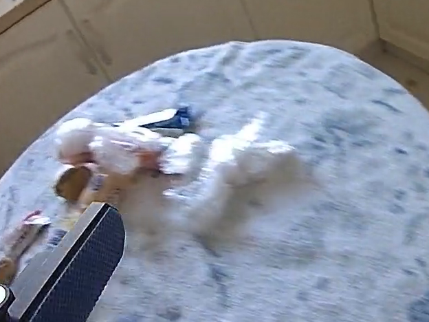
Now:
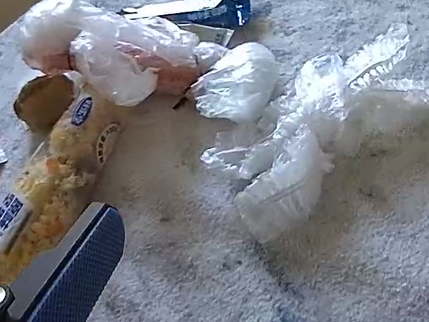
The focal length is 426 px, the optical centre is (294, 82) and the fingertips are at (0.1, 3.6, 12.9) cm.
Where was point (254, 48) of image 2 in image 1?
[192, 136]
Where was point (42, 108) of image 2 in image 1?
[73, 186]
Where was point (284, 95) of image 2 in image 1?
[206, 158]
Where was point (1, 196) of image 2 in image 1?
[48, 242]
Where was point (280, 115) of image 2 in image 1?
[202, 167]
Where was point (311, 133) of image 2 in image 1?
[219, 174]
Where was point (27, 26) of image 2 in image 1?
[59, 138]
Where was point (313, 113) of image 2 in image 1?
[220, 163]
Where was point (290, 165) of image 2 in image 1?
[208, 189]
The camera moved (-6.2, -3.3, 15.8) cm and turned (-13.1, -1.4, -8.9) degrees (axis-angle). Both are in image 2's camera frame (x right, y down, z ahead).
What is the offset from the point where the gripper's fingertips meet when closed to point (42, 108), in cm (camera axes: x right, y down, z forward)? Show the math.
Match in image 1: (73, 186)
Lens distortion: too large to triangulate
Depth by eye ≈ 21.9 cm
Right of the camera ≈ -14.8 cm
Down from the camera ≈ 1.5 cm
From the fingertips = (right, down, depth) − fingertips = (-14.8, 1.5, 21.9) − (0.1, 3.6, 12.9) = (-14.9, -2.1, 9.0) cm
Between the fingers? no
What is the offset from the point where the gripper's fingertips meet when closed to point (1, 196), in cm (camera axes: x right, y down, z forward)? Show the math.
Match in image 1: (48, 242)
Lens distortion: too large to triangulate
Depth by eye ≈ 20.6 cm
Right of the camera ≈ -17.7 cm
Down from the camera ≈ 6.9 cm
From the fingertips = (right, down, depth) − fingertips = (-17.7, 6.9, 20.6) − (0.1, 3.6, 12.9) = (-17.8, 3.3, 7.7) cm
Between the fingers? no
